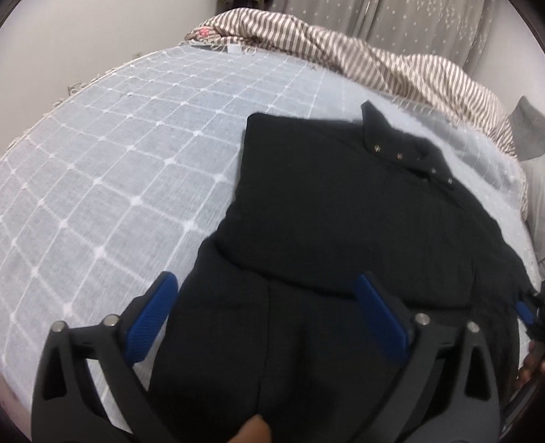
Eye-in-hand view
How far away from the viewer does the surface at (120, 301) sit (m)? Leave out the unit.
0.154
what depth is the black jacket at (345, 239) at
Use m. Leave out the unit.
0.205
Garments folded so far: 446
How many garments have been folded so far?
So far, 446 garments have been folded.
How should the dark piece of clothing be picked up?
Pinch the fabric gently at an edge and lift it slowly so that it does not bunch up.
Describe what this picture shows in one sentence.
A black garment lies partly folded on a bed with a pale quilted cover, with a striped blanket along the far side and gripper fingers in the foreground.
